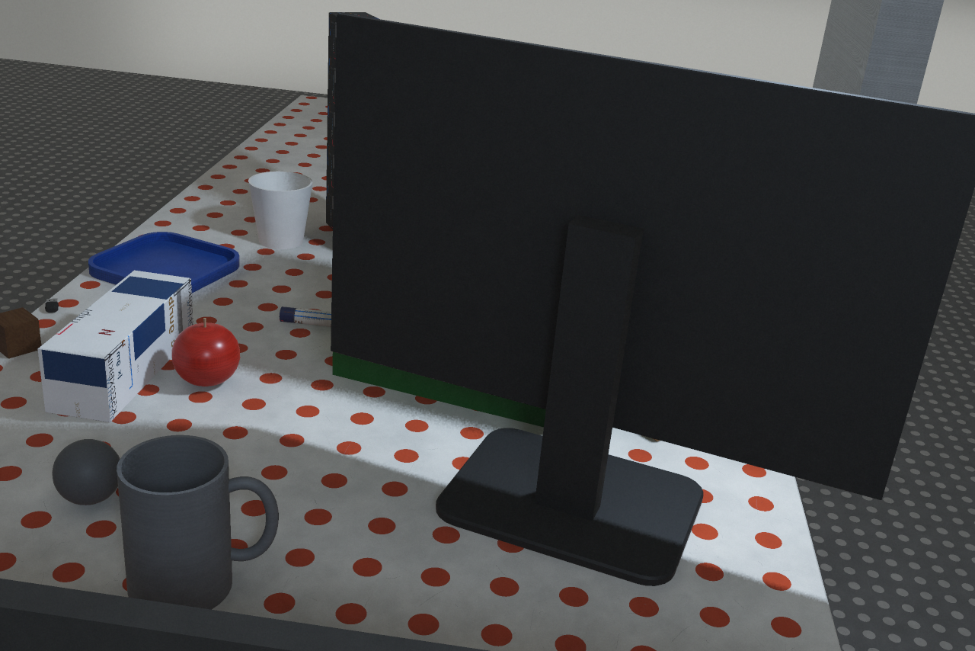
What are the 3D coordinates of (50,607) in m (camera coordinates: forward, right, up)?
(0.526, -0.221, -0.143)

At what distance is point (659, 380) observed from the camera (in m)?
0.879

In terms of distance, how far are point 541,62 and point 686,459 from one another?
445mm

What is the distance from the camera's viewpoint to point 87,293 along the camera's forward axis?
1.283 meters

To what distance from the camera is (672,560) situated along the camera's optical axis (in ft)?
2.905

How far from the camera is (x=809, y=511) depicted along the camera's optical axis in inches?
96.96

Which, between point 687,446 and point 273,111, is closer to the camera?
point 687,446

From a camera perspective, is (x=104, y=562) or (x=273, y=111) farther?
(x=273, y=111)

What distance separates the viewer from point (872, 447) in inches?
32.68

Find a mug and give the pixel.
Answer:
(183, 524)

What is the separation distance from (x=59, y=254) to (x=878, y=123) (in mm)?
3196

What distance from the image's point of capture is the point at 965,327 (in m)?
3.515

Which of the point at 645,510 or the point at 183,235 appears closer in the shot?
the point at 645,510

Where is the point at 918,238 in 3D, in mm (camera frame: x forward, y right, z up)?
(756, 313, 63)

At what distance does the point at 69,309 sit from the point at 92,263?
109 millimetres

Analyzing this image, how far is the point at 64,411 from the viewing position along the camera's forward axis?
1027 millimetres

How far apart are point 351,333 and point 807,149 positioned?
445 mm

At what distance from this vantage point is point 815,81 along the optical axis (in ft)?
13.001

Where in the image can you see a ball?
(86, 472)
